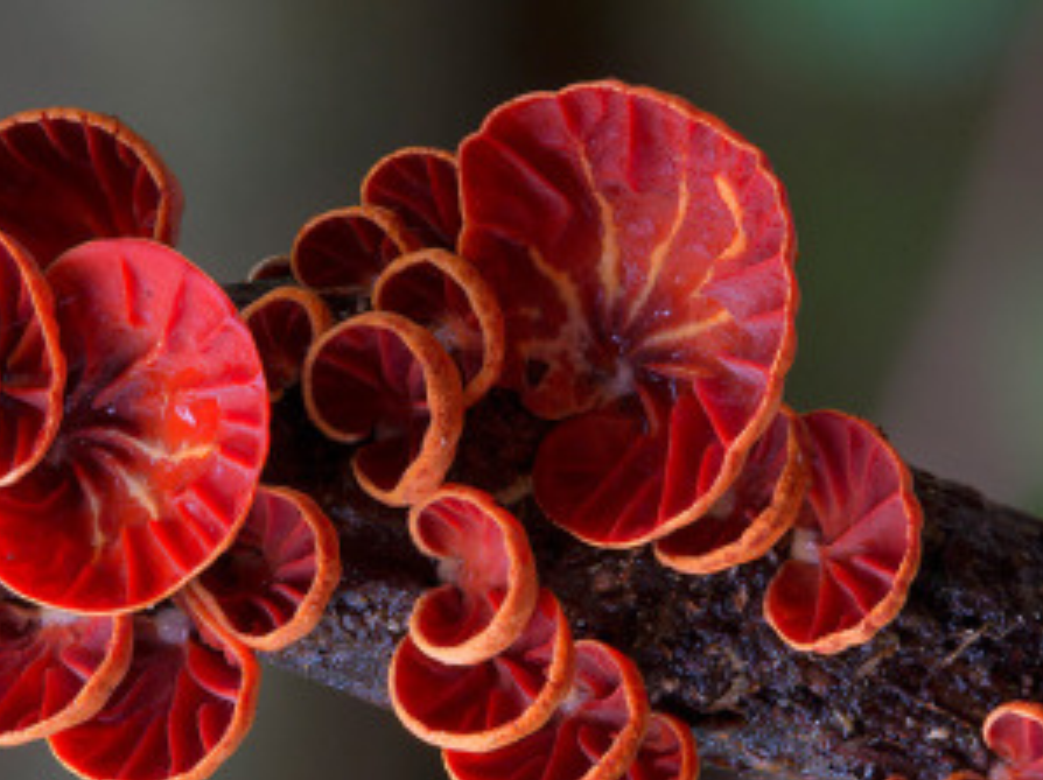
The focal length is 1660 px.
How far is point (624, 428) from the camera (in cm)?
9.7
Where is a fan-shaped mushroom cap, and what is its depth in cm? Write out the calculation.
Position in the image: (631, 299)
Edges: (593, 85), (673, 526)
Size in pixels = sqrt((673 - 593)^2 + (526 - 85)^2) = 448 px
Real size ≈ 2.5 cm
Depth = focal length * real size / size in pixels = 1660 * 2.5 / 448 = 9.3 cm
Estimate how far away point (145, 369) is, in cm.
8.8
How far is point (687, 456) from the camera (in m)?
0.092
